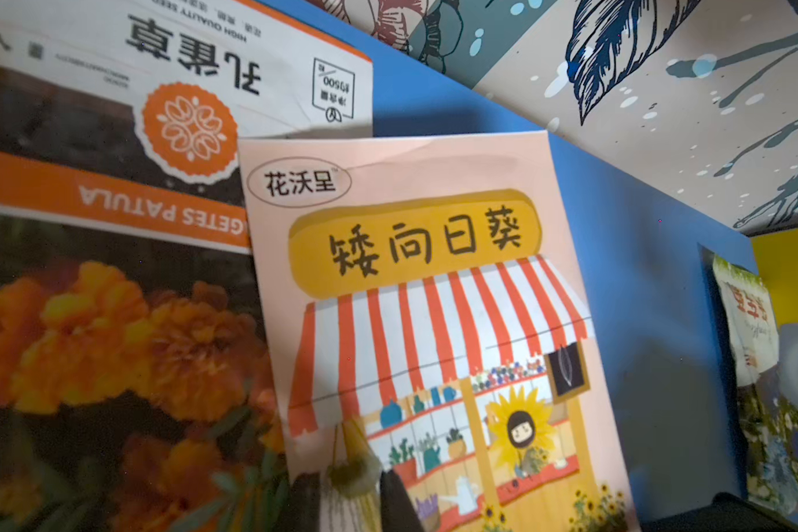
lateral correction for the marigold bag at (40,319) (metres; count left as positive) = 0.059
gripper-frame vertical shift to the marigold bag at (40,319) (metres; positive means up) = 0.046
